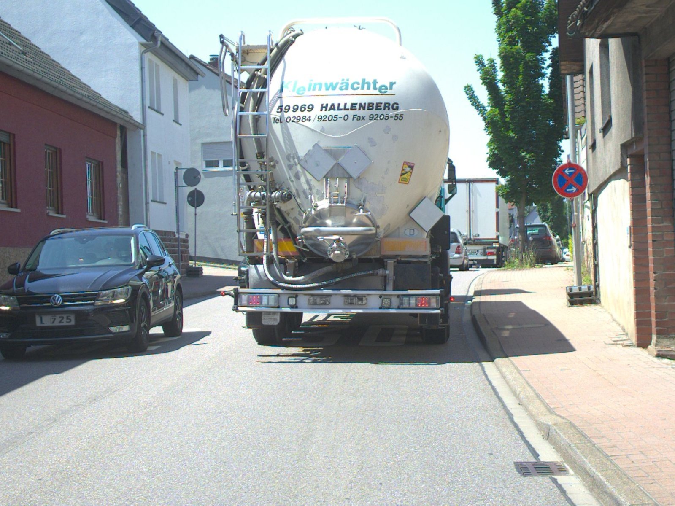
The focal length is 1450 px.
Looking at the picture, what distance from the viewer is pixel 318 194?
51.6 ft

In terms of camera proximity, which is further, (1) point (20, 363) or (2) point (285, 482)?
(1) point (20, 363)

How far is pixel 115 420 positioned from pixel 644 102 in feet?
24.3

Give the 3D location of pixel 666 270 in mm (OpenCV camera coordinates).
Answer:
(3482, 180, 15297)

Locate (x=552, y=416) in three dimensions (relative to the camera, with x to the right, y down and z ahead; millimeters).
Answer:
(1685, 1278, 11360)

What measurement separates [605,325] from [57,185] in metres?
14.9

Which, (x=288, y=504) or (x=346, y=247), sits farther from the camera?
(x=346, y=247)

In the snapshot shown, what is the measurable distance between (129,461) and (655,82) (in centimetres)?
838

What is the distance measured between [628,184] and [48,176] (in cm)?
1496

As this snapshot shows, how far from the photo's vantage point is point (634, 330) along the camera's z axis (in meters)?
18.0

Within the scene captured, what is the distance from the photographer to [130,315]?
705 inches

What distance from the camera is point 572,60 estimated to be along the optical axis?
149 ft

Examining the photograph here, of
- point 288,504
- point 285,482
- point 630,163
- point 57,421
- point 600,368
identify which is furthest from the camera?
point 630,163

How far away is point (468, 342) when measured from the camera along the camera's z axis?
19.0 meters

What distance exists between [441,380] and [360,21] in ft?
14.3

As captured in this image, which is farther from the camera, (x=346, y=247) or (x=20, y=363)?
(x=20, y=363)

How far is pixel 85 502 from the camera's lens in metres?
7.97

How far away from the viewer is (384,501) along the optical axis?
26.7ft

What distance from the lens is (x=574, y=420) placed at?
10.7m

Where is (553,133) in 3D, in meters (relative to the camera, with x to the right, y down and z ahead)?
(6.64, -3.64, 44.42)

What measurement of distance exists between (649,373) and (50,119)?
737 inches

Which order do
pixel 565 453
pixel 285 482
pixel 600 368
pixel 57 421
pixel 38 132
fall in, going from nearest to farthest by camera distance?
pixel 285 482 → pixel 565 453 → pixel 57 421 → pixel 600 368 → pixel 38 132

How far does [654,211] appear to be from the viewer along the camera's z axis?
16.6 meters
